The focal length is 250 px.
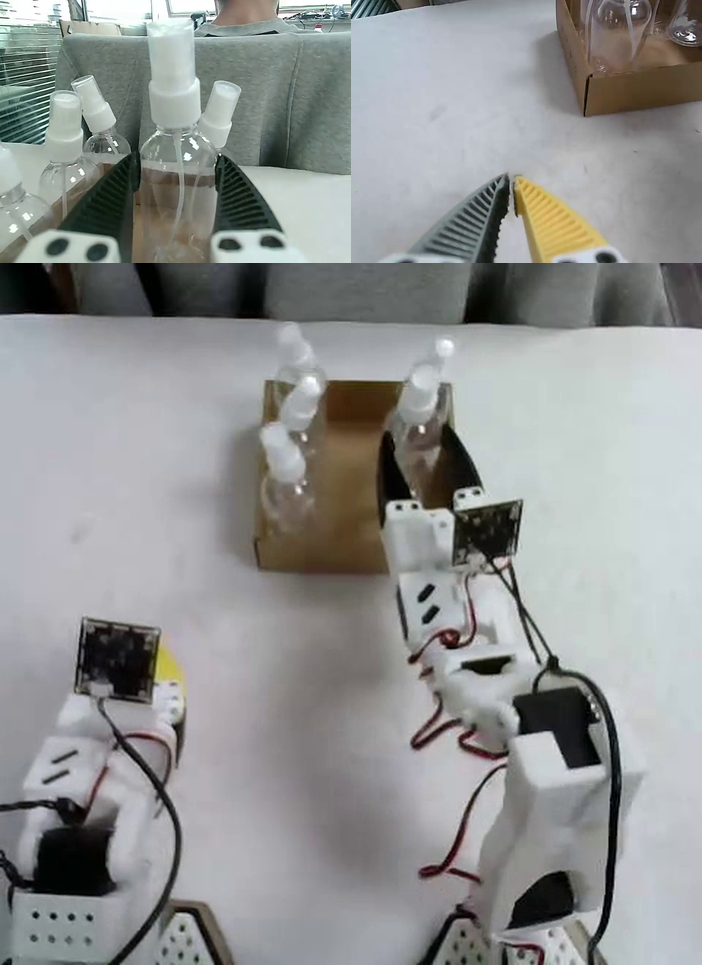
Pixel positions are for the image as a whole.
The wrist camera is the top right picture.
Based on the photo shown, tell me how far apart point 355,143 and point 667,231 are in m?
0.30

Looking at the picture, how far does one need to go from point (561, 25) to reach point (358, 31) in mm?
323

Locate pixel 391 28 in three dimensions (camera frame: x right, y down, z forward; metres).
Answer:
(-0.209, -0.160, 0.384)

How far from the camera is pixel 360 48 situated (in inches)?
14.15

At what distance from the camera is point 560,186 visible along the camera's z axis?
0.687 ft

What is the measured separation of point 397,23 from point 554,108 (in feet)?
1.00

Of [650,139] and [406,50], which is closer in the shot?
[650,139]

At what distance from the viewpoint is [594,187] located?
0.20m

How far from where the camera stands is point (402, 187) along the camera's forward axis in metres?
0.22

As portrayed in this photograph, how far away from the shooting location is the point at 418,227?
0.20 m

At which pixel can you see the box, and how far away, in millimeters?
(636, 87), 218 millimeters

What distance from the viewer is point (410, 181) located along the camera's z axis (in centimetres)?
22.3

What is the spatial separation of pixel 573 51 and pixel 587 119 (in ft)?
0.23

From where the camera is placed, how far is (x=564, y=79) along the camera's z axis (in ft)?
0.92

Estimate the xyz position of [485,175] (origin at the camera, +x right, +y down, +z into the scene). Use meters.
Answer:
(-0.037, 0.038, 0.220)

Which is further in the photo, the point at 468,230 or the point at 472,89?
the point at 472,89

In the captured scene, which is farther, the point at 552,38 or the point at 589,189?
the point at 552,38

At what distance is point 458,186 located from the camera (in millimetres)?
216
